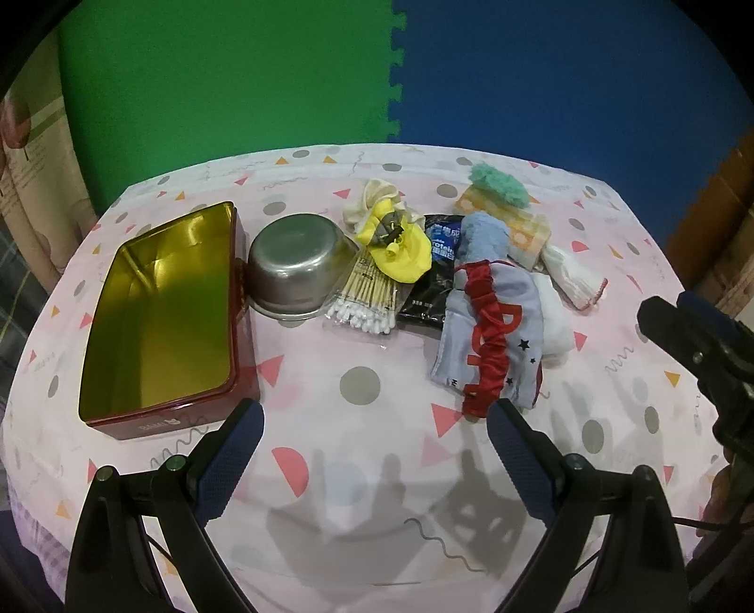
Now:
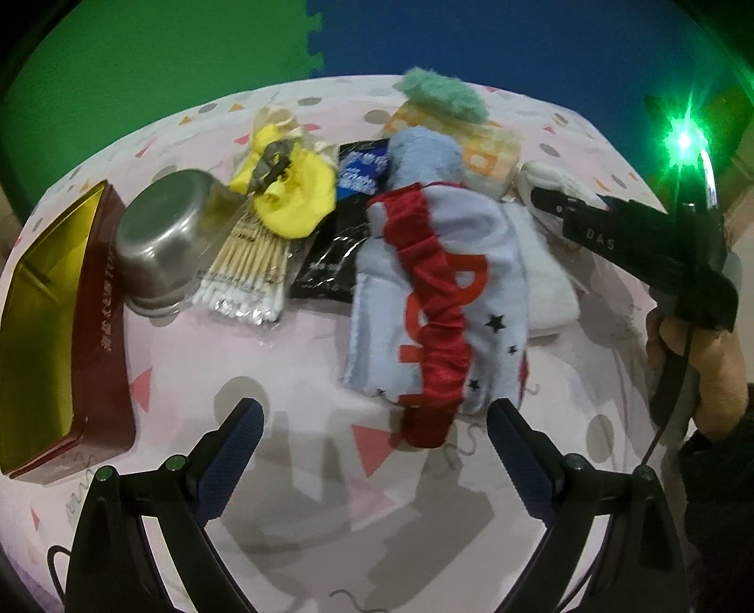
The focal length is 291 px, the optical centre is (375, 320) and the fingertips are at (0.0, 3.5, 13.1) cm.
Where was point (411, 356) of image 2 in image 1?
[474, 362]
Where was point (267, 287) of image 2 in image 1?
[385, 311]
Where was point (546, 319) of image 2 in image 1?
[554, 345]
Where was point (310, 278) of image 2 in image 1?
[411, 310]
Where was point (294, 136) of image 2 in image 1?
[400, 208]
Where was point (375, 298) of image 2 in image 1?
[455, 325]
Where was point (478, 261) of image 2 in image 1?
[516, 308]
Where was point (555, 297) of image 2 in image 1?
[560, 333]
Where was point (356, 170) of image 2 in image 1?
[442, 242]
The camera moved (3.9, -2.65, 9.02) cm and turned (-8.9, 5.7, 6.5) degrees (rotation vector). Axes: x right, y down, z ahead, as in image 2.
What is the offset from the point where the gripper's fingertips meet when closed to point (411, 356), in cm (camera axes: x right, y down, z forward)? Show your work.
Match in image 1: (474, 362)
Lens distortion: small
Corrected for the turn = (474, 362) rotated by (8.9, -5.7, -6.5) degrees = (443, 307)
Disparity in y = 307 − 356 = -49 px
Pixels from centre = 307 − 320 = -13 px
Depth = (focal length × move down − pixels from centre × move ahead) ÷ disparity = (291 × (-2.65) − (-13) × 9.02) ÷ (-49) = (-771.15 − (-117.26)) ÷ (-49) = -653.89 ÷ (-49) = 13.3 cm
Right of the camera = (x − centre x) × depth ÷ focal length = (411 − 375) × 13.3 ÷ 291 = 1.6 cm
Down from the camera = (y − centre y) × depth ÷ focal length = (356 − 320) × 13.3 ÷ 291 = 1.6 cm
From the fingertips = (right, down, depth) − fingertips = (1.6, 1.6, 13.3) − (0.0, 3.5, 13.1) = (1.6, -1.9, 0.2) cm
Between the fingers? maybe
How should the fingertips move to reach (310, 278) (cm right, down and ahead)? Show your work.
Match in image 1: (411, 310)
Lens distortion: small
Corrected for the turn = (411, 310) rotated by (8.9, -5.7, -6.5) degrees = (378, 262)
Disparity in x = 378 − 310 = 68 px
Pixels from centre = 378 − 375 = 3 px
Depth = (focal length × move right − pixels from centre × move ahead) ÷ disparity = (291 × 3.9 − 3 × 9.02) ÷ 68 = (1134.9 − 27.06) ÷ 68 = 1107.84 ÷ 68 = 16.3 cm
Right of the camera = (x − centre x) × depth ÷ focal length = (310 − 375) × 16.3 ÷ 291 = -3.6 cm
Down from the camera = (y − centre y) × depth ÷ focal length = (278 − 320) × 16.3 ÷ 291 = -2.4 cm
From the fingertips = (right, down, depth) − fingertips = (-3.6, -2.4, 16.3) − (0.0, 3.5, 13.1) = (-3.6, -5.9, 3.2) cm
Between the fingers? no
